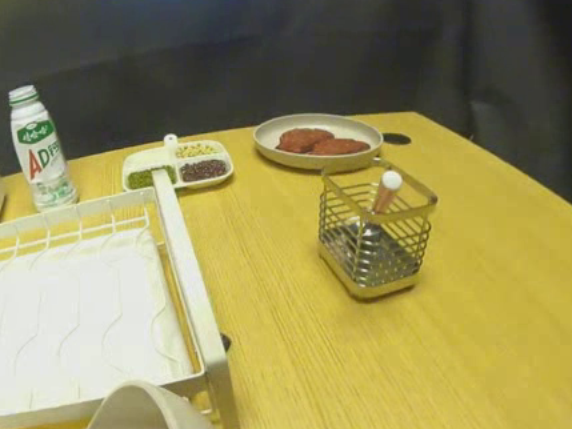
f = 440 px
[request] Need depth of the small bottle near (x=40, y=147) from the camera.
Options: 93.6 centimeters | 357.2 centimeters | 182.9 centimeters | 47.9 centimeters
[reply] 47.9 centimeters
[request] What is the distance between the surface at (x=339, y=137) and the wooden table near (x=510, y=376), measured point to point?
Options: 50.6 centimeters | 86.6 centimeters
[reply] 50.6 centimeters
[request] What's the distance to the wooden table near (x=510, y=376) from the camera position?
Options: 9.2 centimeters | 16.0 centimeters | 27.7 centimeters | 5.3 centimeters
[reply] 27.7 centimeters
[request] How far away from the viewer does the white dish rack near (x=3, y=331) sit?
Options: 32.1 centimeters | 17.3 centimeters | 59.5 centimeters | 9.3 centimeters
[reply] 32.1 centimeters
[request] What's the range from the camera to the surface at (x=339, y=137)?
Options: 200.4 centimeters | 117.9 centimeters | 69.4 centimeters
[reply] 69.4 centimeters
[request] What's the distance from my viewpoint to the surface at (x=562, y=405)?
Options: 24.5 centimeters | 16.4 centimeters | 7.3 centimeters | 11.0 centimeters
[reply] 24.5 centimeters
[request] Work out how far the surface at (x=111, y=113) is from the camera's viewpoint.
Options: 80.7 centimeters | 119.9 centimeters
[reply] 80.7 centimeters
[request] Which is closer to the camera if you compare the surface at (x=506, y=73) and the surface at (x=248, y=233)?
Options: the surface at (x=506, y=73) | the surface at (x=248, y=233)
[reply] the surface at (x=248, y=233)
